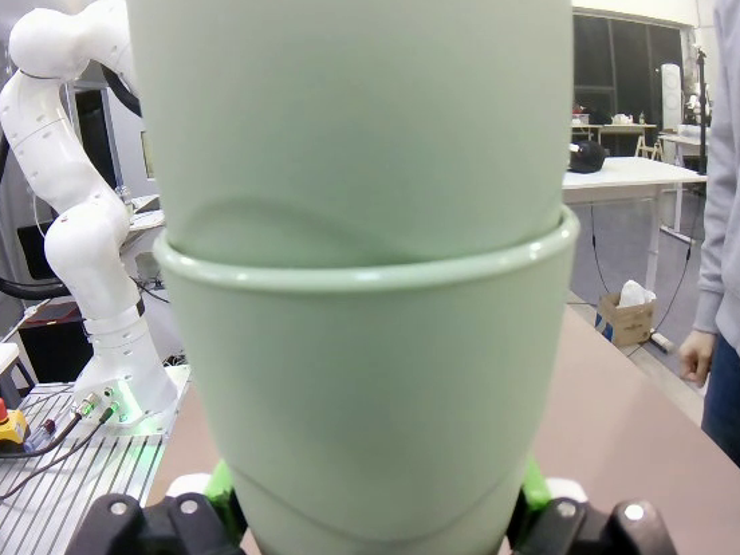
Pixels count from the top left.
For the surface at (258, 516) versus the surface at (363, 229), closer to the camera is the surface at (363, 229).
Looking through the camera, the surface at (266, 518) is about 9 cm away.
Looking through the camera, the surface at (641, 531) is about 8 cm away.
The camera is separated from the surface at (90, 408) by 74 cm.
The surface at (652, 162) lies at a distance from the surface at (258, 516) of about 257 cm.
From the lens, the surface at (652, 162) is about 211 cm away.
